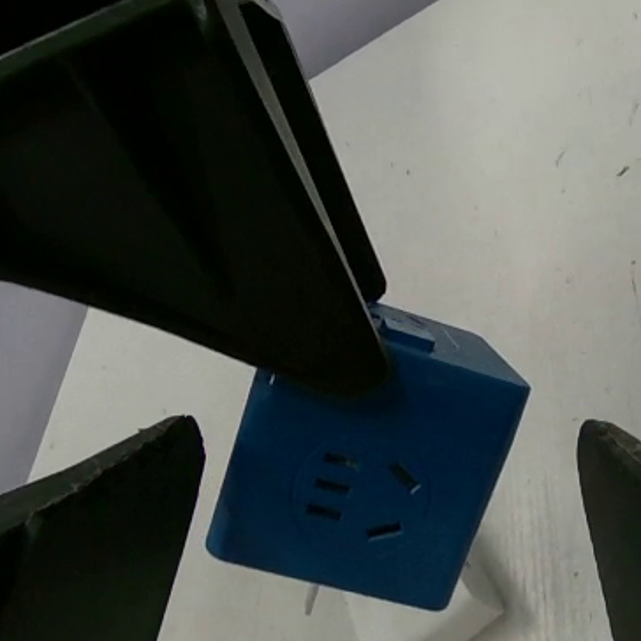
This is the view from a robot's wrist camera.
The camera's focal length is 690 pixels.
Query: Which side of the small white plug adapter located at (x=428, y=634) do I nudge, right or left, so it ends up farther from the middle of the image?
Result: Left
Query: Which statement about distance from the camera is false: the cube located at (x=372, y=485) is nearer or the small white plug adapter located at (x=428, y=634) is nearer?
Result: The small white plug adapter is nearer
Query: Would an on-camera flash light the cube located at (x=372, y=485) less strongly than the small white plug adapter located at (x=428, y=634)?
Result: No
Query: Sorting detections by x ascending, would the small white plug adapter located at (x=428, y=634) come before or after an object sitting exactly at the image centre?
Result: After
